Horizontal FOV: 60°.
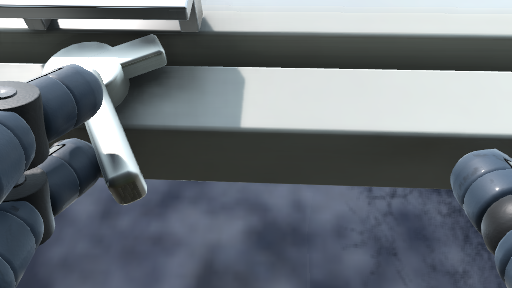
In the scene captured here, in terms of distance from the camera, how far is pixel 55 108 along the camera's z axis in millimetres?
104

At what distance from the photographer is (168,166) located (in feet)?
0.568

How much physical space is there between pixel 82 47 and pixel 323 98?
0.292 ft

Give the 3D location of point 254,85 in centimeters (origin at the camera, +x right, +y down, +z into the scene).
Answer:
(-0.1, -2.2, 16.4)

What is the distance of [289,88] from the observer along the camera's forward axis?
6.40 inches

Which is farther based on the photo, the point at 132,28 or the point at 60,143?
the point at 132,28

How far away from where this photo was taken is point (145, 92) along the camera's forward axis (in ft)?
0.537

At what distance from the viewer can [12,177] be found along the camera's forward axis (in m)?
0.086

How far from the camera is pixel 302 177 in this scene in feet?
0.571

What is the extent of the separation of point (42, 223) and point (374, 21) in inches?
5.59

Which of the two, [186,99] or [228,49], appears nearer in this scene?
[186,99]

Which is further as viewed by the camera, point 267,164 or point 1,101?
point 267,164

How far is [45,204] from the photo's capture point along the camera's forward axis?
0.110m

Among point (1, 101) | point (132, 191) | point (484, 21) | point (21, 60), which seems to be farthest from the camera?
point (21, 60)

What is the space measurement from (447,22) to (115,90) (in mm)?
132

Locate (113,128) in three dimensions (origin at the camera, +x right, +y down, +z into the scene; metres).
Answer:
(-0.043, -0.005, 0.132)

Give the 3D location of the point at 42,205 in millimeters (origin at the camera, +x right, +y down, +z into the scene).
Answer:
(-53, 15, 109)

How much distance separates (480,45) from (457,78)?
2.6cm

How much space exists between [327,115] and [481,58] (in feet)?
0.254

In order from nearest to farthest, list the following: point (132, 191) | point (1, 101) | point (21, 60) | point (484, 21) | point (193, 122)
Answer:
point (1, 101) → point (132, 191) → point (193, 122) → point (484, 21) → point (21, 60)

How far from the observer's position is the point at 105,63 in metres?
0.155

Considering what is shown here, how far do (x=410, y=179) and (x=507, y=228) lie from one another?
0.071 m

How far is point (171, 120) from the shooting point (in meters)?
0.155
